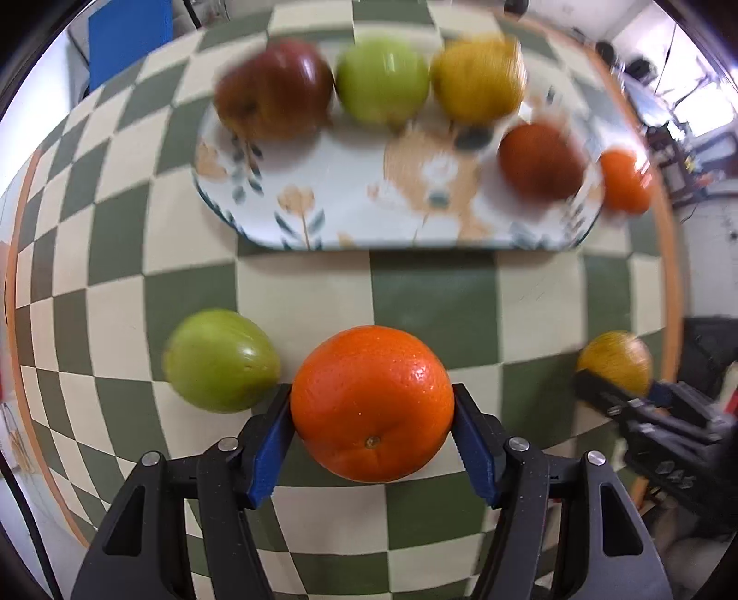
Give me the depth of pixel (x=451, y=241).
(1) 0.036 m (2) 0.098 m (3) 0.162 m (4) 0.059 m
3

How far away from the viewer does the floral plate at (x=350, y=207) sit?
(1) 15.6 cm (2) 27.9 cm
1

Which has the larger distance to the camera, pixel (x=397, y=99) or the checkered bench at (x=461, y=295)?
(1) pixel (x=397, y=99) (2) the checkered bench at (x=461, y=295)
2

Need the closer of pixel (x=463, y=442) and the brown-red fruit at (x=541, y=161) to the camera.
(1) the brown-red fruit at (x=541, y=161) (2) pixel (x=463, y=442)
2

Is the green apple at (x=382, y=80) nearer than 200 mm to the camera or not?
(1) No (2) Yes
2

